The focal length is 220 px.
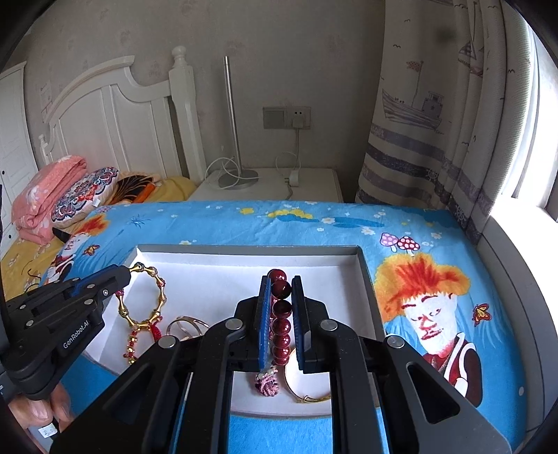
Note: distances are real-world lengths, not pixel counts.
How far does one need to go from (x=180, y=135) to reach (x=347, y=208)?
70.6 cm

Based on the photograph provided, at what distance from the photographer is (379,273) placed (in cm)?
23.4

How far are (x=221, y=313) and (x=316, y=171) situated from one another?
0.688 metres

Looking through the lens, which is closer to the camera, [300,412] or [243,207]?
[300,412]

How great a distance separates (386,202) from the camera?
50.1 cm

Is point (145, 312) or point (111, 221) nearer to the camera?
point (145, 312)

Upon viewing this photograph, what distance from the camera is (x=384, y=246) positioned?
267mm

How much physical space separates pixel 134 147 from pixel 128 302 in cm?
89.0

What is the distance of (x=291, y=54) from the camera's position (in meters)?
0.558

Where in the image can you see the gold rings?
(307, 388)

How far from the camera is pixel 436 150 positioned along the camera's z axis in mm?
390

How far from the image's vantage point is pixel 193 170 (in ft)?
2.661

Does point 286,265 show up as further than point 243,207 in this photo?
No

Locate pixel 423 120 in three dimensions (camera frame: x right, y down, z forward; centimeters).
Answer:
(33.1, -25.5, 36.6)

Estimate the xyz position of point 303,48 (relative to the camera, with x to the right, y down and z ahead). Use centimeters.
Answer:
(7.9, -62.7, 53.6)

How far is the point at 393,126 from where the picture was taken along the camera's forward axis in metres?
0.421

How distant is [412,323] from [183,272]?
271 mm

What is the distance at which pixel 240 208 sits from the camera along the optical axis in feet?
1.126
